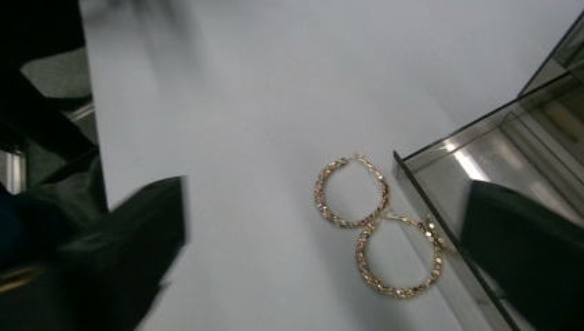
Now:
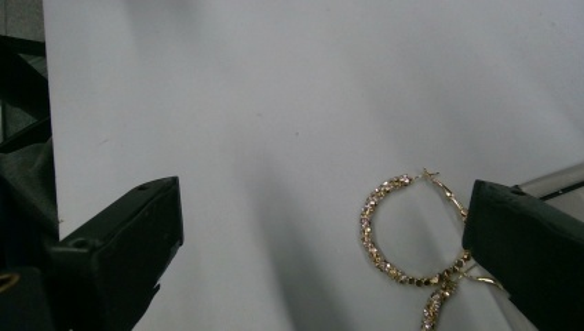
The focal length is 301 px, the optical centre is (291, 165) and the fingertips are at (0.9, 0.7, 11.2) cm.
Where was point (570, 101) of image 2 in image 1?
[446, 101]
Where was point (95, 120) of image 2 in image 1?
[133, 142]
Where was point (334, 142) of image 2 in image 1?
[296, 142]
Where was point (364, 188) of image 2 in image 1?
[317, 169]
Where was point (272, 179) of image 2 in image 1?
[256, 172]
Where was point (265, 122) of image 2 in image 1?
[250, 134]
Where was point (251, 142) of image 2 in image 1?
[241, 149]
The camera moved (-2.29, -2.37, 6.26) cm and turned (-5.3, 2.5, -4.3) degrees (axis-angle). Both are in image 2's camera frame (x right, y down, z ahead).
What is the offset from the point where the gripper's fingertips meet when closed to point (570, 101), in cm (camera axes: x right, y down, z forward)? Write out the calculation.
Match in image 1: (446, 101)
Lens distortion: small
Corrected for the turn = (446, 101) rotated by (5.3, -2.5, 4.3) degrees = (438, 84)
Shift in x = 438 - 570 = -132 px
Pixels from centre = 438 - 291 = 147 px
Depth = (focal length * move right - pixels from centre * move ahead) / shift = (301 * (-2.29) - 147 * 6.26) / (-132) = (-689.29 - 920.22) / (-132) = -1609.51 / (-132) = 12.2 cm
Right of the camera = (x - centre x) * depth / focal length = (570 - 291) * 12.2 / 301 = 11.3 cm
Down from the camera = (y - centre y) * depth / focal length = (101 - 165) * 12.2 / 301 = -2.6 cm
Offset = (right, down, depth) - fingertips = (11.3, -2.6, 12.2) - (0.9, 0.7, 11.2) = (10.4, -3.3, 1.0) cm
Would the fingertips close on that exact spot? no
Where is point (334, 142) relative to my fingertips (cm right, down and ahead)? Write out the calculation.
Match in image 1: (296, 142)
Lens distortion: small
Corrected for the turn = (296, 142) rotated by (5.3, -2.5, 4.3) degrees = (286, 114)
Shift in x = 286 - 334 = -48 px
Pixels from centre = 286 - 291 = -5 px
Depth = (focal length * move right - pixels from centre * move ahead) / shift = (301 * (-2.29) - (-5) * 6.26) / (-48) = (-689.29 - (-31.3)) / (-48) = -657.99 / (-48) = 13.7 cm
Right of the camera = (x - centre x) * depth / focal length = (334 - 291) * 13.7 / 301 = 2.0 cm
Down from the camera = (y - centre y) * depth / focal length = (142 - 165) * 13.7 / 301 = -1.0 cm
Offset = (right, down, depth) - fingertips = (2.0, -1.0, 13.7) - (0.9, 0.7, 11.2) = (1.1, -1.7, 2.5) cm
Would the fingertips close on that exact spot? no
